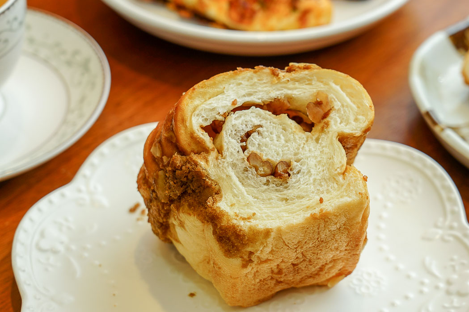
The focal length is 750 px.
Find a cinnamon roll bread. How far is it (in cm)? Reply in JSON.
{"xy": [262, 179], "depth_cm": 29.8}
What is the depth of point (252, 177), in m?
0.298
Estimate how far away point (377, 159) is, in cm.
37.2
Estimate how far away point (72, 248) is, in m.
0.326
